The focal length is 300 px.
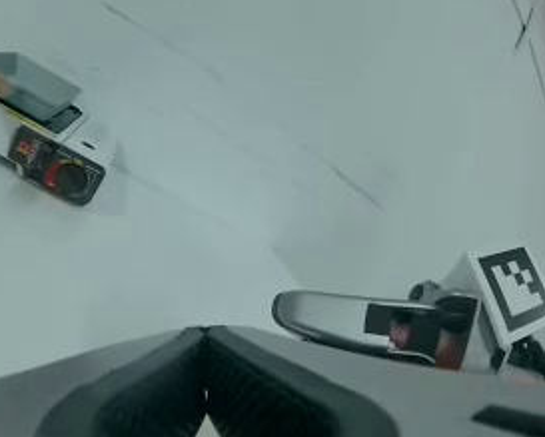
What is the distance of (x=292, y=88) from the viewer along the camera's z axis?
751mm

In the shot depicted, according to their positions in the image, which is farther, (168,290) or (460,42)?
(460,42)

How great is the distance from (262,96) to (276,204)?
0.308 metres

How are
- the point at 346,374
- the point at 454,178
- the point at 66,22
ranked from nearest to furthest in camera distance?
1. the point at 346,374
2. the point at 66,22
3. the point at 454,178

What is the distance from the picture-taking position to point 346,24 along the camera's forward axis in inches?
29.17

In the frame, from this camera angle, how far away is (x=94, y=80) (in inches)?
21.23

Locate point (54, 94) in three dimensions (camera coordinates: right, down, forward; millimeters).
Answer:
(-424, -245, 463)

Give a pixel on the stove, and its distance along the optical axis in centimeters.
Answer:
(0, 134), 29.5 centimeters

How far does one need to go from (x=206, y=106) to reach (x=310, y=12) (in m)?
0.370

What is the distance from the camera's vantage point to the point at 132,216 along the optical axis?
0.504 metres

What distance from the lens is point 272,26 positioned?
66.1 centimetres

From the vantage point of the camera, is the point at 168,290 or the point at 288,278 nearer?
the point at 168,290

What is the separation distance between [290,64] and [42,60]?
59.7cm

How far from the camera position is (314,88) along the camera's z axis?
0.778 metres

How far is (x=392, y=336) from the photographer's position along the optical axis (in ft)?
0.573

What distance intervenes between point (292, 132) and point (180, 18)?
0.407m

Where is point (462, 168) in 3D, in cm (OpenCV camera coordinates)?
(79.6, -18.8, 120.6)

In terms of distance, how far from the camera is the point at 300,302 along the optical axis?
0.187 metres

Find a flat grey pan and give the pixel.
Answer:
[26, 88]
